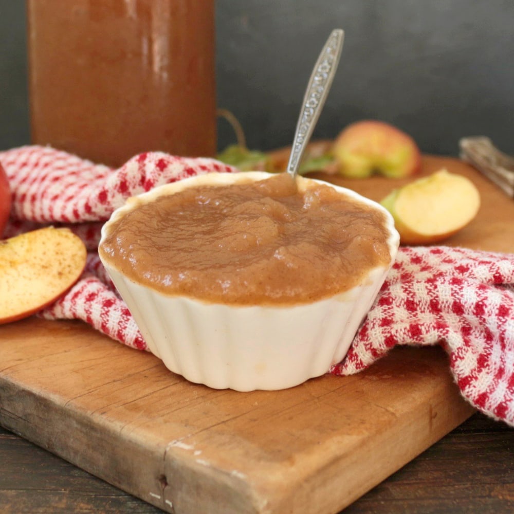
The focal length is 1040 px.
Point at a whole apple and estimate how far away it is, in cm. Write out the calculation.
Location: (375, 150)
Endpoints: (334, 146), (420, 155)
Size in the image = √((420 - 334)² + (155 - 146)²) = 86 px
True size ≈ 5.9 cm
Depth = focal length × true size / size in the image = 1040 × 5.9 / 86 = 71.3 cm
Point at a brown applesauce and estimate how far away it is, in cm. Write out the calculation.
Location: (250, 243)
Endpoints: (102, 245), (385, 241)
Size in the image = √((385 - 102)² + (245 - 241)²) = 283 px
True size ≈ 11.2 cm
Depth = focal length × true size / size in the image = 1040 × 11.2 / 283 = 41.2 cm
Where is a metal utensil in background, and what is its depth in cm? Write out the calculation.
Location: (315, 96)
Endpoints: (290, 173), (339, 29)
Size in the image = √((339 - 290)² + (173 - 29)²) = 152 px
True size ≈ 7.5 cm
Depth = focal length × true size / size in the image = 1040 × 7.5 / 152 = 51.3 cm
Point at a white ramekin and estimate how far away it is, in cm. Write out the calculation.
Location: (248, 328)
Endpoints: (128, 307), (359, 326)
Size in the image = √((359 - 128)² + (326 - 307)²) = 232 px
True size ≈ 9.1 cm
Depth = focal length × true size / size in the image = 1040 × 9.1 / 232 = 40.8 cm
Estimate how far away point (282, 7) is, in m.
0.82
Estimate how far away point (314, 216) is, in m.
0.44
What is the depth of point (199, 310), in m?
0.39
